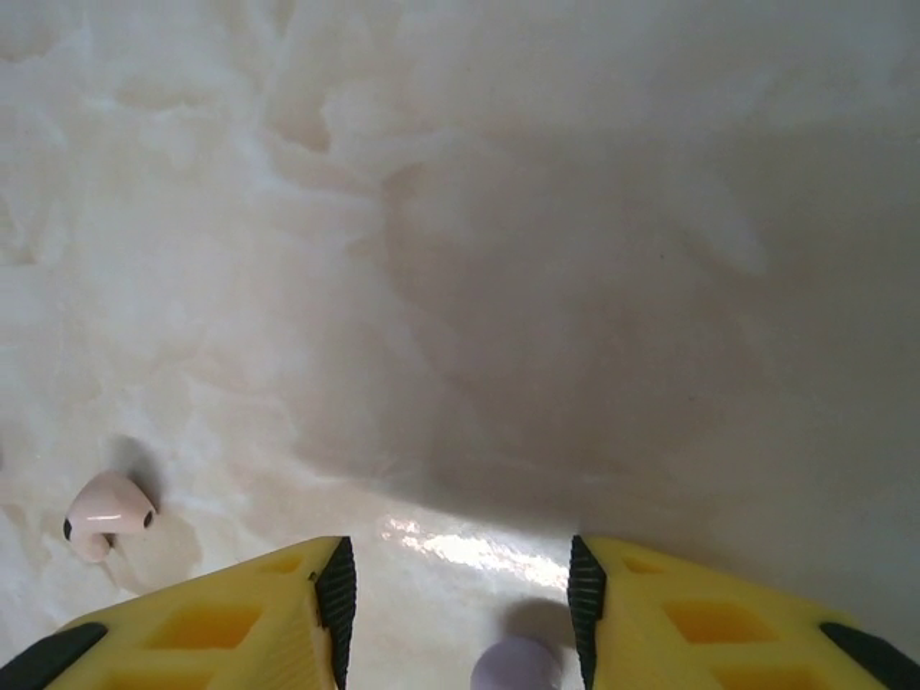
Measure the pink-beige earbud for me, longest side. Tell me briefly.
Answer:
Maybe 0.8 inches.
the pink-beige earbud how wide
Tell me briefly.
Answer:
Around 0.5 inches, I'd say.
